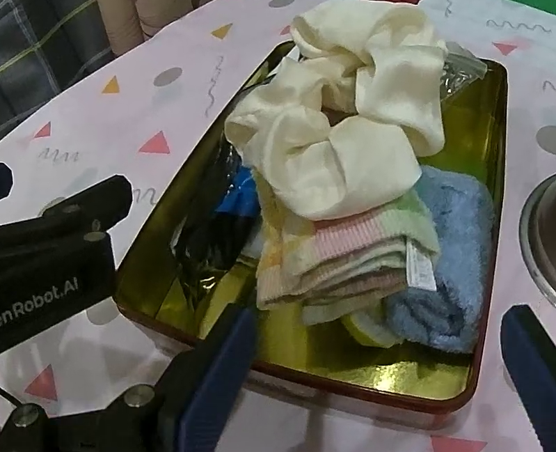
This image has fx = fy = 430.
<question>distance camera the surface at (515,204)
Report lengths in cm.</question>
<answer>It's 23.7 centimetres away.</answer>
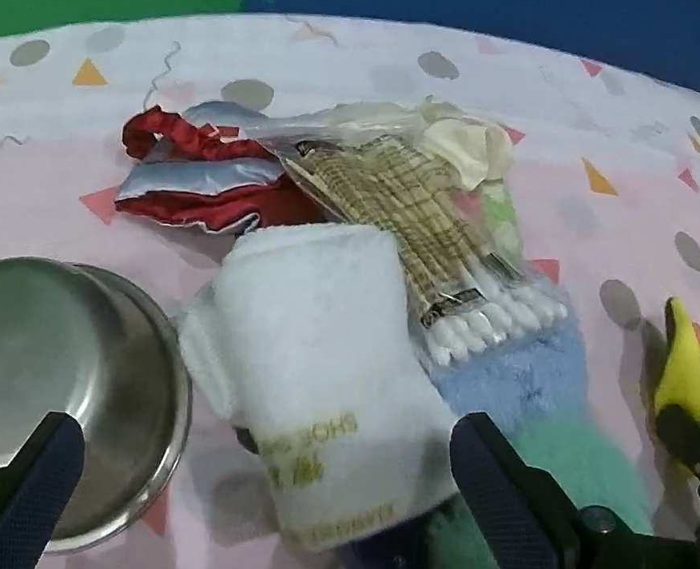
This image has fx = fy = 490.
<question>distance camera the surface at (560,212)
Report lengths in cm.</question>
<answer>It's 27.3 centimetres away.</answer>
